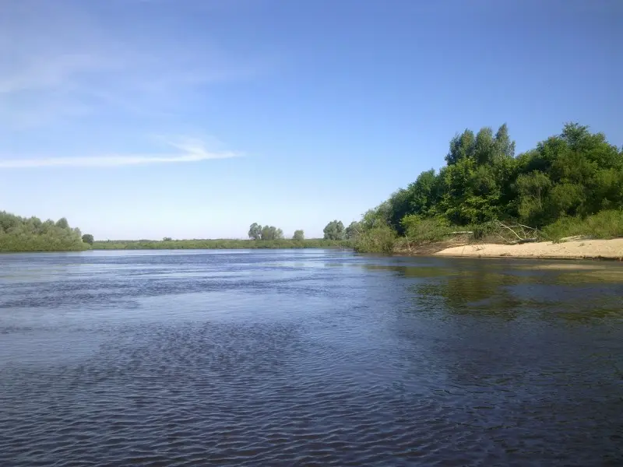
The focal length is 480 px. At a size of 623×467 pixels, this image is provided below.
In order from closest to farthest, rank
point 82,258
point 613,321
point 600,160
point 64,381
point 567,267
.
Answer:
point 64,381 < point 613,321 < point 567,267 < point 600,160 < point 82,258

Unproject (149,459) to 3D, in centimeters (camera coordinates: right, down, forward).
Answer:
(-185, 260, 552)

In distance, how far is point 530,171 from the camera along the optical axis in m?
64.7

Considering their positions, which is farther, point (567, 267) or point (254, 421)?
point (567, 267)

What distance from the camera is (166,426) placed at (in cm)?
650

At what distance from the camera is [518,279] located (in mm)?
27000

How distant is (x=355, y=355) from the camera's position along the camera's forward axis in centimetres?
1052

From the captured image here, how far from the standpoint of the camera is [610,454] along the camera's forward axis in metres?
5.55

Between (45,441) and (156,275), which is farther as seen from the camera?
(156,275)

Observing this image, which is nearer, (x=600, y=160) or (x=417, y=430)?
(x=417, y=430)

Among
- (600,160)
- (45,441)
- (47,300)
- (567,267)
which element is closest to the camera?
(45,441)

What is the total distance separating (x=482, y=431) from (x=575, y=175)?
2274 inches

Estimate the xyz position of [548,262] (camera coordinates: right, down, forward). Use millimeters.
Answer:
(20667, 2545, 41906)

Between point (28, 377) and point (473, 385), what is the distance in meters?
8.11

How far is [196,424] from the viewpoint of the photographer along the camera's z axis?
6570 mm

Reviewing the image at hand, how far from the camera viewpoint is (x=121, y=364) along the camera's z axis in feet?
32.6

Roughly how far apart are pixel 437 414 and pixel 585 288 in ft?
57.9

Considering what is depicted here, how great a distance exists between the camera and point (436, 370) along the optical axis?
921 centimetres

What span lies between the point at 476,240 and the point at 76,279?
4748cm

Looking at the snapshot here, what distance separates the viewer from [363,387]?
323 inches

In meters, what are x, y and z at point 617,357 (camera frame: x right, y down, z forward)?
(6.16, 2.50, 9.67)

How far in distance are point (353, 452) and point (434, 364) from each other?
443 cm

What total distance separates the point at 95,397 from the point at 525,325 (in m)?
10.8
